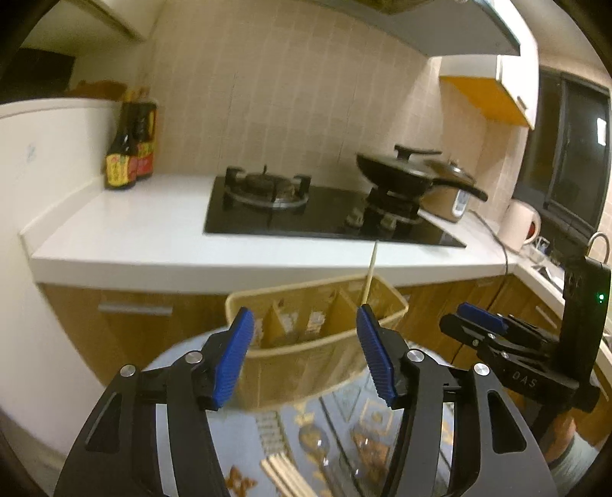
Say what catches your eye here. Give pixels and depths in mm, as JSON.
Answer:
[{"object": "woven basket", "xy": [306, 356], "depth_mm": 193}, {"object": "white counter", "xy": [134, 245], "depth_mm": 289}, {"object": "patterned mat", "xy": [268, 424], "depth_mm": 227}]

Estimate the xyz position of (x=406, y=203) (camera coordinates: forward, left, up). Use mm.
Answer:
(701, -325, 161)

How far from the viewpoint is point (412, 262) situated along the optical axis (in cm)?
43.6

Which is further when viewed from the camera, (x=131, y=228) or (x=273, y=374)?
(x=131, y=228)

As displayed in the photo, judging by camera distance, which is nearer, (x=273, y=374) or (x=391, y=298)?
(x=273, y=374)

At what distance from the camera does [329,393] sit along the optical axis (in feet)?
0.919

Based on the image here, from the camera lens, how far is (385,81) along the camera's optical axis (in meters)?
0.747

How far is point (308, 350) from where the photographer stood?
7.35 inches

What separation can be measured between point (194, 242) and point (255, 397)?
23.8 cm

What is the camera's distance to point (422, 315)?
0.591 meters

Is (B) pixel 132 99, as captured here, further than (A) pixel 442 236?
No

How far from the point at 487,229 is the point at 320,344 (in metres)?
1.382

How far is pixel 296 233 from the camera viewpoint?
1.400 ft

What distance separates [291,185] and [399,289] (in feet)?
1.225

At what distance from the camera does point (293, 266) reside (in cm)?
34.0

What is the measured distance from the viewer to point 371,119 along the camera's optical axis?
831 millimetres

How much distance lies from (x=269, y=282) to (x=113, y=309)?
0.273 m

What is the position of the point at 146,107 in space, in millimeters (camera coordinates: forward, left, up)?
(466, 463, 426)
